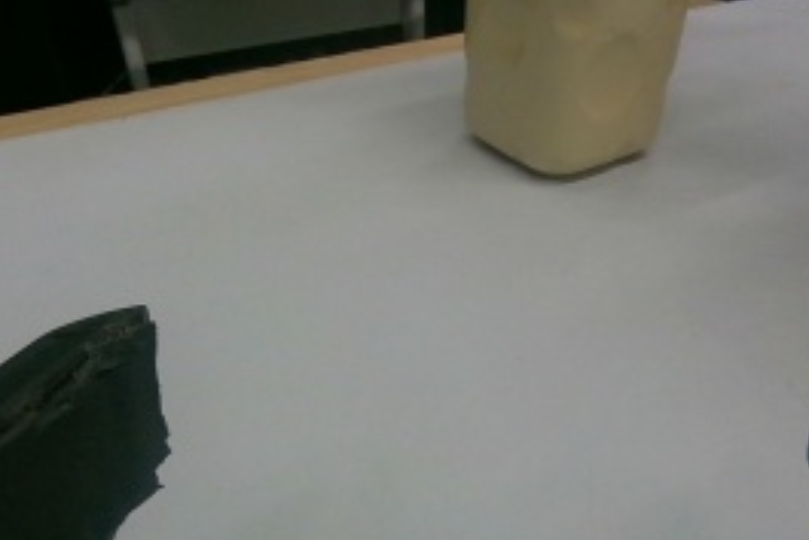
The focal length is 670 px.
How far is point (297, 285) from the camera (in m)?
0.260
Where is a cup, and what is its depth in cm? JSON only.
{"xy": [578, 47], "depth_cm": 28.0}
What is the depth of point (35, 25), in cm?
142.9
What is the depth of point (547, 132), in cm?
30.6
